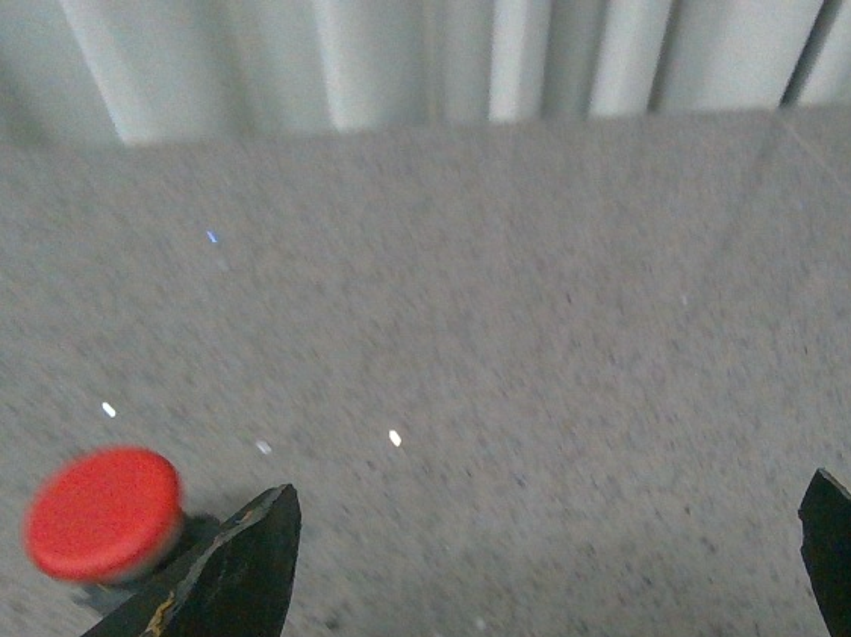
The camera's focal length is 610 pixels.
[request] Based on the wrist camera, what up or down move of the end effector aligns it with the red button, in cm? Don't use digits.
[reply] Four centimetres down
[request] Along the line the hand is pointing, how far ahead of the fingertips does the red button lie, in cm? Don't use digits.
[reply] Four centimetres
[request] In the left-right direction, how far is the red button from the fingers, in cm? Don't use digits.
[reply] Eleven centimetres left
